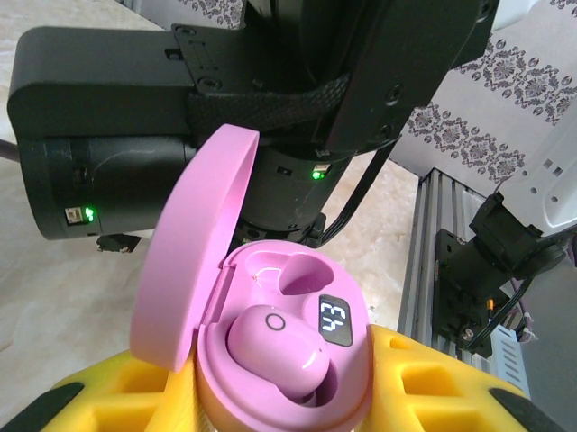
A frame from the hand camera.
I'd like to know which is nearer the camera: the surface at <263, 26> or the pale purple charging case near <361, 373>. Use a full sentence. For the surface at <263, 26> versus the pale purple charging case near <361, 373>, closer to the camera is the pale purple charging case near <361, 373>.
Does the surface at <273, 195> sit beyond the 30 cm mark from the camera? no
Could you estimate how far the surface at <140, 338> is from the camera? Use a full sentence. From the lens, the surface at <140, 338> is about 6.2 cm away.
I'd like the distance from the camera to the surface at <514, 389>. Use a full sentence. Looking through the camera, the surface at <514, 389> is about 6.1 cm away.
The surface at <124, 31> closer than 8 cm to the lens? no
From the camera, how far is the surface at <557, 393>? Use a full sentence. Relative to the camera, the surface at <557, 393> sits at a depth of 39.3 cm.
